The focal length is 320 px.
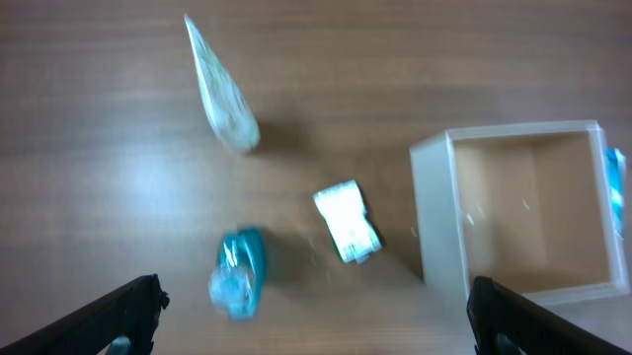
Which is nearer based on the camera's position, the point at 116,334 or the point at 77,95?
the point at 116,334

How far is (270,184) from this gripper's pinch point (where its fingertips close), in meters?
0.332

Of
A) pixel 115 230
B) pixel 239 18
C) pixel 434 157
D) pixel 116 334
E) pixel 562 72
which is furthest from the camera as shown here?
pixel 562 72

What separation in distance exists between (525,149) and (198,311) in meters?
0.494

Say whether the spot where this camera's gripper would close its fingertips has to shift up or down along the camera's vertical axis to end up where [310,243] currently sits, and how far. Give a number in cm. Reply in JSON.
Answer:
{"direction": "down", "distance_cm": 5.1}

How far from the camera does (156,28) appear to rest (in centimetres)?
42.4

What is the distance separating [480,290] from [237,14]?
0.456m

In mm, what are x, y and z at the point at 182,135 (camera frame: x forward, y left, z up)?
(416, 175, 56)

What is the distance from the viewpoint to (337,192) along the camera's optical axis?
0.395 meters

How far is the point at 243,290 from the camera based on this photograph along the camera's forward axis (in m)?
0.240

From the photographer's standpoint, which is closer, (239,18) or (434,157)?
(434,157)

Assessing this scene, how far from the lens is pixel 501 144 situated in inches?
16.73

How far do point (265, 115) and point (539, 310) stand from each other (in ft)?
1.285

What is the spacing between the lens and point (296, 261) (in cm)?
41.6

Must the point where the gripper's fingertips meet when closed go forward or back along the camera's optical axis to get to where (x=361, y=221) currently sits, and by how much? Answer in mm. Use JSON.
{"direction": "forward", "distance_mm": 298}

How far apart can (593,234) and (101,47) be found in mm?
656

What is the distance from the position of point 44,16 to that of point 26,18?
0.073ft

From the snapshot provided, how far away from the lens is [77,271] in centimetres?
39.4

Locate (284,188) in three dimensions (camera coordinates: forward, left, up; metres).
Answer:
(0.422, 0.042, -0.014)

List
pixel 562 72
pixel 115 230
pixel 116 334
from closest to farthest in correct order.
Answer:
pixel 116 334 < pixel 115 230 < pixel 562 72

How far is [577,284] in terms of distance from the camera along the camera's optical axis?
0.375 meters

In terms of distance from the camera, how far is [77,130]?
40.7 centimetres

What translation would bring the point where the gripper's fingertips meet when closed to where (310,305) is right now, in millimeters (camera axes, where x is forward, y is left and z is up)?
(318, 7, -130)

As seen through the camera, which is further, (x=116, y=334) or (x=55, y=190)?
(x=55, y=190)

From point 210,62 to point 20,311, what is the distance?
40.1 centimetres

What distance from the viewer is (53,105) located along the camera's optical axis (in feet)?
1.333

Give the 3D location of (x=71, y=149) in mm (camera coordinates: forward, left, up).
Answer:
(404, 312, 37)
